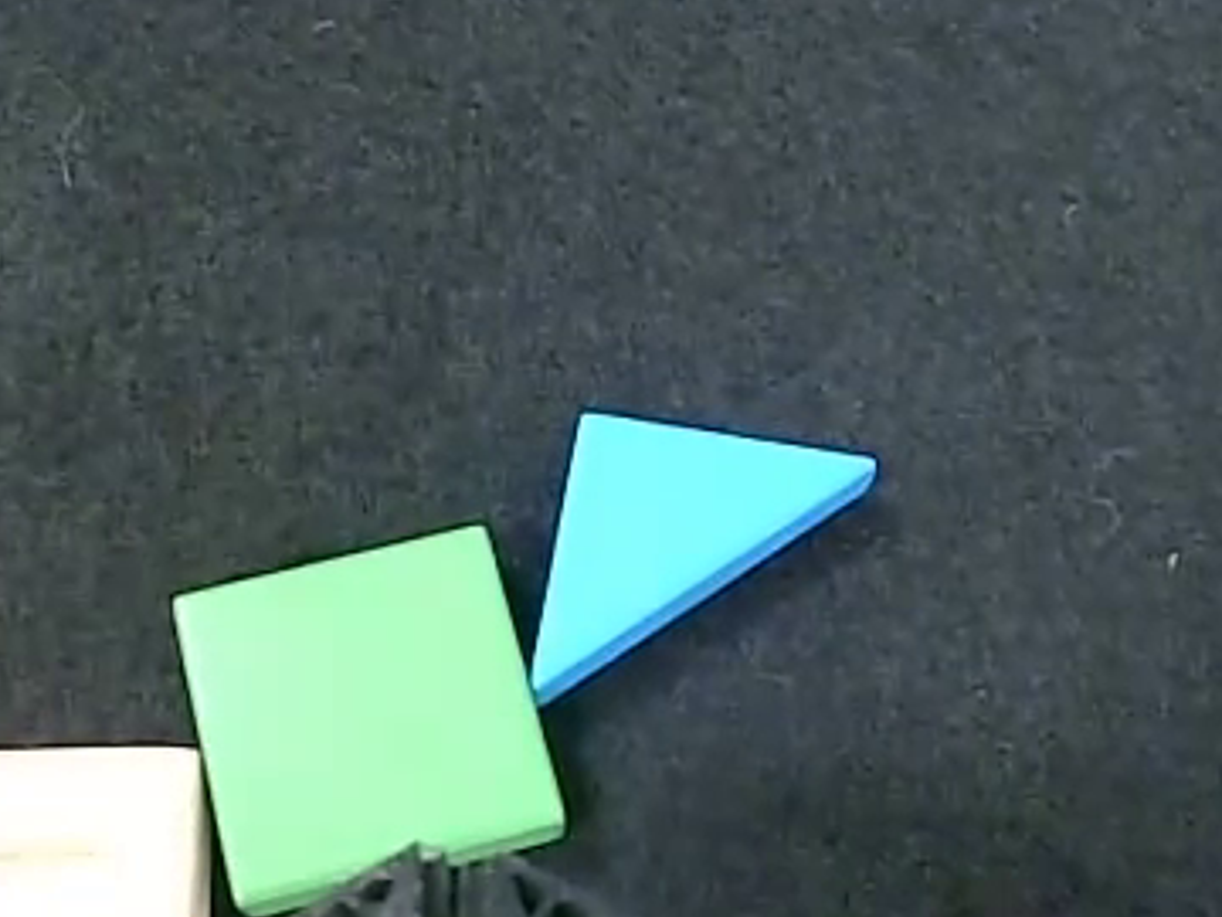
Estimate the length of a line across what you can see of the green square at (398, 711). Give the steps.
True size ≈ 3.5 cm
Endpoints: (205, 760), (527, 680)
Apparent size = √((527 - 205)² + (760 - 680)²) = 332 px
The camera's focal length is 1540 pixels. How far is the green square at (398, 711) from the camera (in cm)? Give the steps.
Depth = focal length × true size / apparent size = 1540 × 3.5 / 332 = 16.2 cm
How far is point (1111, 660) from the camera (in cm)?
17.8
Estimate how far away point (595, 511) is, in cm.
17.4
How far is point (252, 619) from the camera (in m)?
0.168
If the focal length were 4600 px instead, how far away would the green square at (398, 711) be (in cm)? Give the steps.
Depth = focal length × true size / apparent size = 4600 × 3.5 / 332 = 48.5 cm
